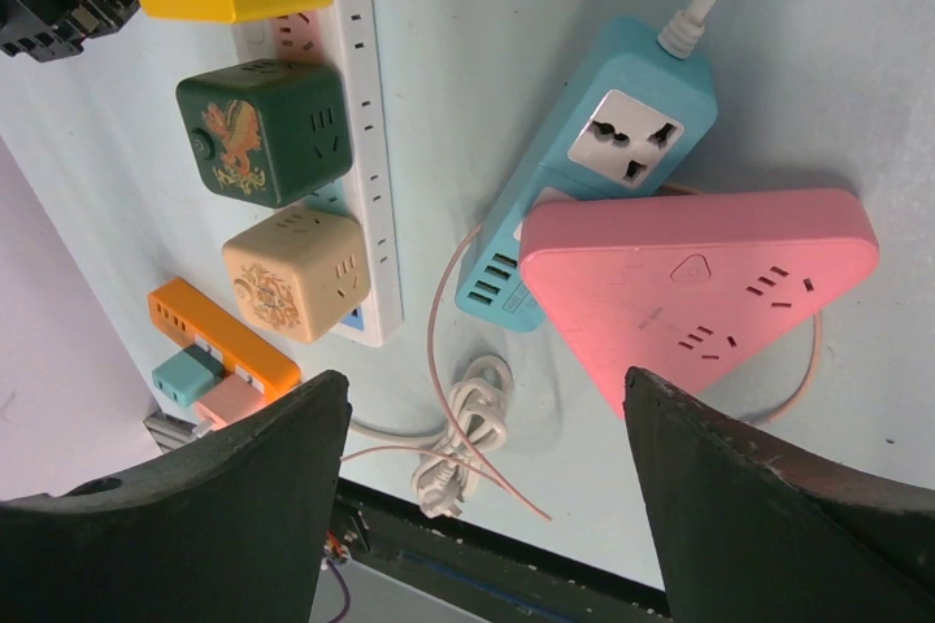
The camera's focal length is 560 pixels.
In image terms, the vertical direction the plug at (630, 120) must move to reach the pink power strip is down.
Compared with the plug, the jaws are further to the left in the image.
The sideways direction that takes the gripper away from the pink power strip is left.
